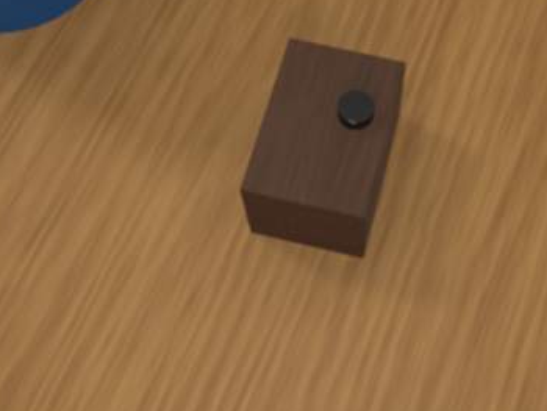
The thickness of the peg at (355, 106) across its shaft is 1.5 cm.
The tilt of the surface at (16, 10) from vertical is 4°.
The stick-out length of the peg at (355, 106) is 0.6 cm.
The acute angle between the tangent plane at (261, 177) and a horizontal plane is 0°.
